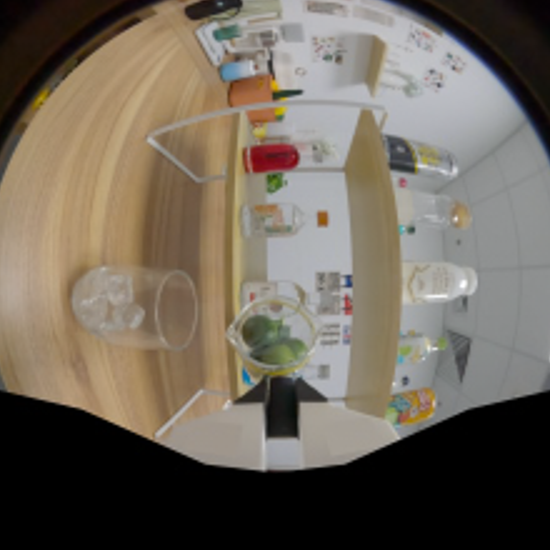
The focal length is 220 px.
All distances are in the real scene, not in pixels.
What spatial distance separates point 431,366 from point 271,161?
267.0 centimetres

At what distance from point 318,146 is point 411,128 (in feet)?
2.271

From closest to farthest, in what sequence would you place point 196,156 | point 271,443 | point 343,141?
1. point 196,156
2. point 343,141
3. point 271,443

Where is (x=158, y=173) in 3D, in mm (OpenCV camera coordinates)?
(-192, -168, 296)

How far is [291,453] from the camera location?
2.011 m

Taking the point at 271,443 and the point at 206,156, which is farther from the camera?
the point at 271,443

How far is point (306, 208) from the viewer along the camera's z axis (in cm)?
203.7

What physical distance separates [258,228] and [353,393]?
0.311 meters

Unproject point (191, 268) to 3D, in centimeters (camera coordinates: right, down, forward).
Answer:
(-17.3, -1.3, 43.0)

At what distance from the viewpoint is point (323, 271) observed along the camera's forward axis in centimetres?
200.7

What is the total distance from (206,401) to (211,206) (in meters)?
0.486

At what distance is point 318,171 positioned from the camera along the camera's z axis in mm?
400

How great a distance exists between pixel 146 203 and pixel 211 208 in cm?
25.3

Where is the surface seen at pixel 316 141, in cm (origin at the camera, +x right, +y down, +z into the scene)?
(29.0, -94.3, 131.1)

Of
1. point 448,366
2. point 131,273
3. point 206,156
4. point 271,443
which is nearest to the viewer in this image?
point 131,273

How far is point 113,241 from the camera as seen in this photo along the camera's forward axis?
8.48 inches

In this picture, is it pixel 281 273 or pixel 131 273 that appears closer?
pixel 131 273

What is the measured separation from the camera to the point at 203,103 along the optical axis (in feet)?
1.309

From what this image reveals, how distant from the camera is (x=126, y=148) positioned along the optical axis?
0.206 m

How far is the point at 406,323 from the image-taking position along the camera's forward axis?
189.5 cm

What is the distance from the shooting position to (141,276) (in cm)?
13.7

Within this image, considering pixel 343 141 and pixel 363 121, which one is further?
pixel 343 141

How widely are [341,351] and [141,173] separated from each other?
211.1 centimetres
